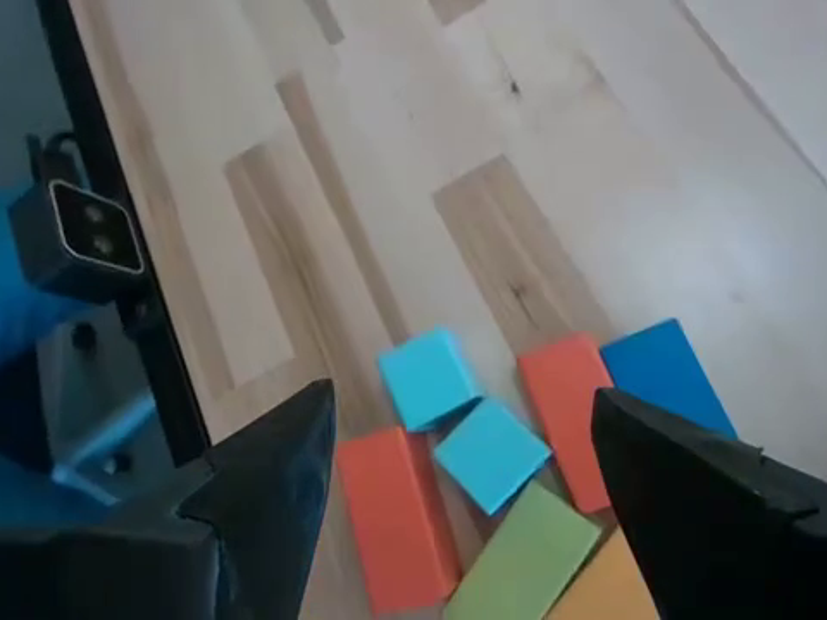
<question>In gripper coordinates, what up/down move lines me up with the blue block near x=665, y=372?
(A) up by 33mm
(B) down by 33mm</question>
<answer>B</answer>
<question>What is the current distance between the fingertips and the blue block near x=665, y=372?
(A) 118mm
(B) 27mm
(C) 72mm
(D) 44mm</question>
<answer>A</answer>
